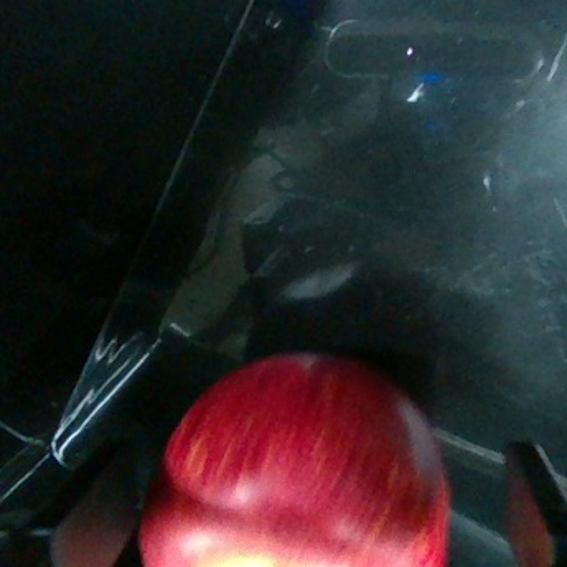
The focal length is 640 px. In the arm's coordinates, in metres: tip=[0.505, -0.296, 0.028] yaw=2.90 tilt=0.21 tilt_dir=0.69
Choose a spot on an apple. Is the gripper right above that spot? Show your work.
Apple: pixel (297, 511)
Where the gripper would land: (319, 479)
Error right in the image ≈ 0.003 m
Error up in the image ≈ 0.019 m, after correcting for the viewing angle (in raw pixels, the point is below the landing spot)
Image right, in the arm's axes = (cos(yaw), sin(yaw)) = (cos(2.90), sin(2.90)) = (-0.971, 0.239)
Image up, in the arm's axes = (-sin(yaw), cos(yaw)) = (-0.239, -0.971)
Move = error right × image right + error up × image up = 0.003 × (-0.971, 0.239) + 0.019 × (-0.239, -0.971) = (-0.007, -0.018) m
New position = tip + move = (0.505, -0.296) + (-0.007, -0.018) = (0.498, -0.314) m
Distance to move = √((-0.007)² + (-0.018)²) = 0.019 m
Lined up (within 0.02 m)? 0.019 < 0.02, so yes
